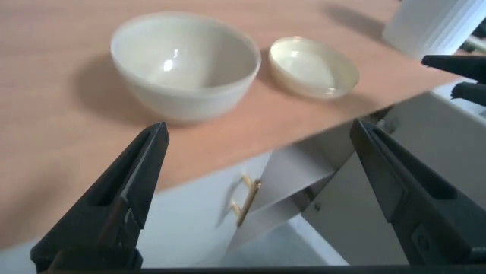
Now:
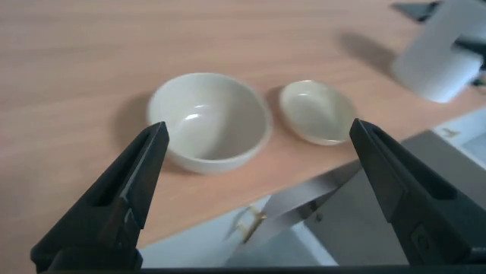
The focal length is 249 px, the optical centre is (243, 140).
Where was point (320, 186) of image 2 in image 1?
[316, 168]
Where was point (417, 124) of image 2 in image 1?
[416, 83]
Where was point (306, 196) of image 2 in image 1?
[301, 180]
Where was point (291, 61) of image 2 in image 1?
[278, 26]
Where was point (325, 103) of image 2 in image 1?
[317, 63]
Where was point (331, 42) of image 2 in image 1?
[318, 13]
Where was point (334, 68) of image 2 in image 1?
[323, 34]
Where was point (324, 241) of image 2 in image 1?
[324, 231]
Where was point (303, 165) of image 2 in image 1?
[298, 117]
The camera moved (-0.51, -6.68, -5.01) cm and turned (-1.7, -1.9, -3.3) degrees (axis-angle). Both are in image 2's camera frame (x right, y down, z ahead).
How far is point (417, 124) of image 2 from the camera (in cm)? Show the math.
In image 1: (416, 83)
Lens distortion: small
With the camera's turn undone = (416, 83) rotated by (1.7, 1.9, 3.3) degrees = (433, 84)
Shift in y = 84 - 124 = -40 px
Pixels from centre = 84 - 140 = -56 px
Depth = (focal length · move down - pixels from centre · move ahead) / shift = (249 · (-6.68) - (-56) · (-5.01)) / (-40) = (-1663.32 - 280.56) / (-40) = -1943.88 / (-40) = 48.6 cm
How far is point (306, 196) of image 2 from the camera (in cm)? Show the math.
In image 1: (301, 180)
Lens distortion: small
With the camera's turn undone = (301, 180) rotated by (1.7, 1.9, 3.3) degrees = (307, 176)
Shift in y = 176 - 196 = -20 px
Pixels from centre = 176 - 140 = 36 px
Depth = (focal length · move down - pixels from centre · move ahead) / shift = (249 · (-6.68) - 36 · (-5.01)) / (-20) = (-1663.32 - (-180.36)) / (-20) = -1482.96 / (-20) = 74.1 cm
